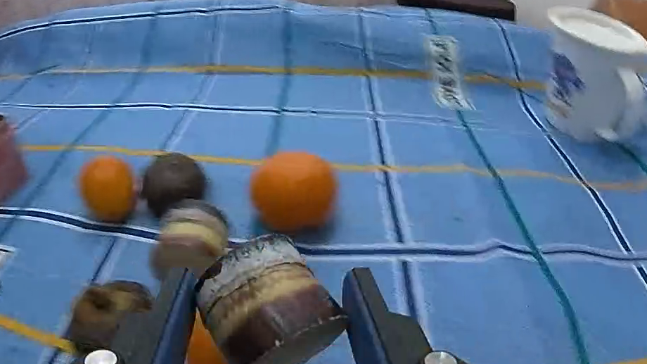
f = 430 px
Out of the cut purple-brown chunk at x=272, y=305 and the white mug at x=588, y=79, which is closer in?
the cut purple-brown chunk
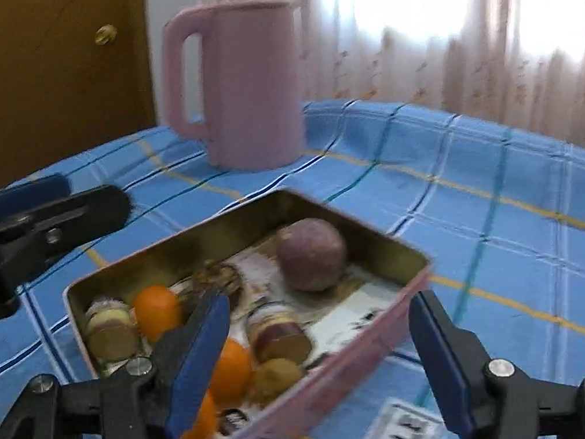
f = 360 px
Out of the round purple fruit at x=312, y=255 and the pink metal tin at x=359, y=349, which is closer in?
the pink metal tin
